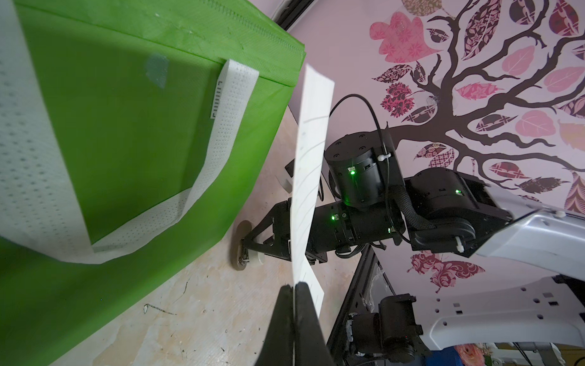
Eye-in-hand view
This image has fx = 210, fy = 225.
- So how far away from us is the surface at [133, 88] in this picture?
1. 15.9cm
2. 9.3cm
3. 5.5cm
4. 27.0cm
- 2. 9.3cm
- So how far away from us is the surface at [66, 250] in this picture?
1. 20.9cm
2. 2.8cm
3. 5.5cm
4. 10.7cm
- 4. 10.7cm
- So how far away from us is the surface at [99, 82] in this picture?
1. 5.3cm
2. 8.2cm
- 2. 8.2cm
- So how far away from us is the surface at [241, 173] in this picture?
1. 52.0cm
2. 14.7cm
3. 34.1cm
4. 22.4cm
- 4. 22.4cm
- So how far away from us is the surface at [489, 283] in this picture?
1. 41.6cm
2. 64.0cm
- 2. 64.0cm
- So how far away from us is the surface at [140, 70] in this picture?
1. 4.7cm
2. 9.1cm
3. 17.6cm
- 2. 9.1cm
